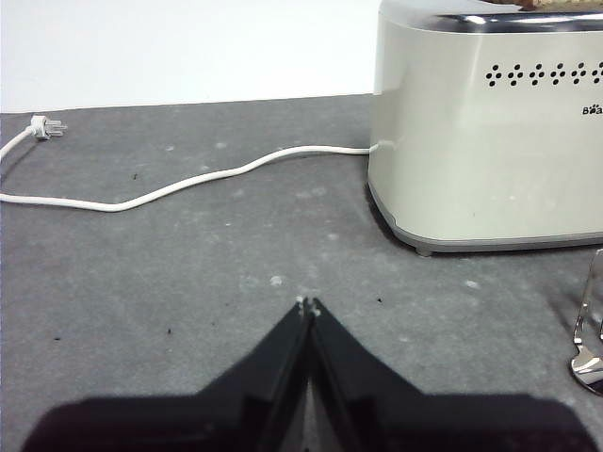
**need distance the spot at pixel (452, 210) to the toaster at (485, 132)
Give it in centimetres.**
6.1

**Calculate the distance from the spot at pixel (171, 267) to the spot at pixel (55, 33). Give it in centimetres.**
54.8

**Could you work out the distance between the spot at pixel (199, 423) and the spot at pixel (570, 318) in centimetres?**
30.6

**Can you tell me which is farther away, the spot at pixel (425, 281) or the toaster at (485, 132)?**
spot at pixel (425, 281)

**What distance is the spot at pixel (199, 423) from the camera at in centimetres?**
5.3

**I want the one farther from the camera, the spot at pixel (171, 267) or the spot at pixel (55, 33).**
spot at pixel (55, 33)

